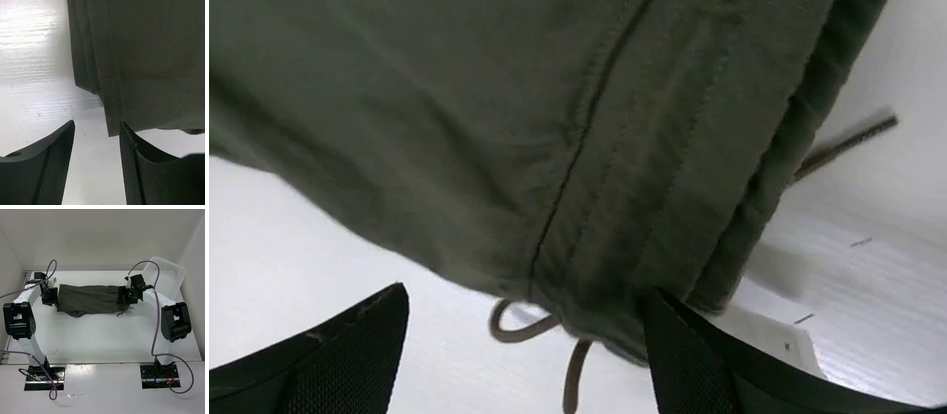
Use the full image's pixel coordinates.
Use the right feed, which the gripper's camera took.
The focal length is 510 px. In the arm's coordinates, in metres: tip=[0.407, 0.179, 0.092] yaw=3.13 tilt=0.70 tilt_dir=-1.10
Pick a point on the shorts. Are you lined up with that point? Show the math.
Shorts: at (507, 81)
Where the gripper would land if lowered straight down: (559, 260)
Offset right in the image ≈ -0.029 m
Offset up in the image ≈ 0.064 m
Image right, in the arm's axes = (cos(yaw), sin(yaw)) = (cos(3.13), sin(3.13)) = (-1.000, 0.012)
Image up, in the arm's axes = (-sin(yaw), cos(yaw)) = (-0.012, -1.000)
Move = offset right × image right + offset up × image up = -0.029 × (-1.000, 0.012) + 0.064 × (-0.012, -1.000) = (0.028, -0.064) m
New position = tip + move = (0.407, 0.179) + (0.028, -0.064) = (0.435, 0.115) m
Length of the move = √(0.028² + (-0.064)²) = 0.070 m
Lined up (within 0.02 m)? 0.070 ≥ 0.02, so no
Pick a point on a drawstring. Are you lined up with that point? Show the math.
Drawstring: at (569, 391)
Where the gripper would land if lowered straight down: (559, 260)
Offset right in the image ≈ -0.009 m
Offset up in the image ≈ -0.082 m
Image right, in the arm's axes = (cos(yaw), sin(yaw)) = (cos(3.13), sin(3.13)) = (-1.000, 0.012)
Image up, in the arm's axes = (-sin(yaw), cos(yaw)) = (-0.012, -1.000)
Move = offset right × image right + offset up × image up = -0.009 × (-1.000, 0.012) + (-0.082) × (-0.012, -1.000) = (0.010, 0.082) m
New position = tip + move = (0.407, 0.179) + (0.010, 0.082) = (0.417, 0.261) m
Length of the move = √(0.010² + 0.082²) = 0.083 m
Lined up (within 0.02 m)? 0.083 ≥ 0.02, so no
